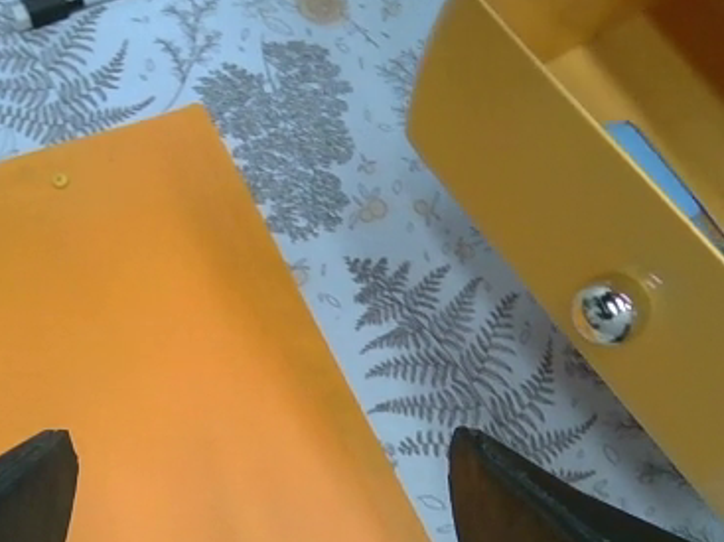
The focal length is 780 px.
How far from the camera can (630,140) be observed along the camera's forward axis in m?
0.315

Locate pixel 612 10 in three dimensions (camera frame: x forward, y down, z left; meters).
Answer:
(0.345, -0.106, -0.102)

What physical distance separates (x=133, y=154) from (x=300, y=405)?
15.9 centimetres

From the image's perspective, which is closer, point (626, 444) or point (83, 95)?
point (626, 444)

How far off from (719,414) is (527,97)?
0.114 metres

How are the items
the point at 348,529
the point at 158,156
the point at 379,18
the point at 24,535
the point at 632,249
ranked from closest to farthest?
the point at 24,535 → the point at 632,249 → the point at 348,529 → the point at 158,156 → the point at 379,18

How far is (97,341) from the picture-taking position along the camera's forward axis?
351 mm

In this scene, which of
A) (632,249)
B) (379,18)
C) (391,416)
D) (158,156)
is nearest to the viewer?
(632,249)

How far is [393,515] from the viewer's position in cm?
34.6

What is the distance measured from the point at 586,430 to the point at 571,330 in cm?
11.5

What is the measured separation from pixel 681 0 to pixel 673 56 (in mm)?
31

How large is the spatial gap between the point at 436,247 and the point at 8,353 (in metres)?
0.220

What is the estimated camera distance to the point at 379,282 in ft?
1.312

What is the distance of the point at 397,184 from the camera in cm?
42.9

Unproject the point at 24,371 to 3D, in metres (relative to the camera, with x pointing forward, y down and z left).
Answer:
(0.337, 0.045, 0.154)

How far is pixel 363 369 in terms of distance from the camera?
0.377 metres

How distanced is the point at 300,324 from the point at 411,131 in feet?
0.371

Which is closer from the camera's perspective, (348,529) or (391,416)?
(348,529)

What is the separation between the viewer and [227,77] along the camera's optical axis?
444 millimetres

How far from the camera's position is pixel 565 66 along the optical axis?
0.348 meters

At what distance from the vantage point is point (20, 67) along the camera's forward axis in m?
0.425

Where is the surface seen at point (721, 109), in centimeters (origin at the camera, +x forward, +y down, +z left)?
(35.1, -6.6, -14.9)

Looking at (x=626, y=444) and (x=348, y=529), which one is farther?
(x=626, y=444)
